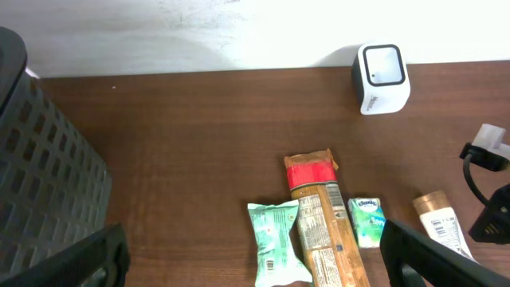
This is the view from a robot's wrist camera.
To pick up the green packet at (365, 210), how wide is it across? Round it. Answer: ~5 centimetres
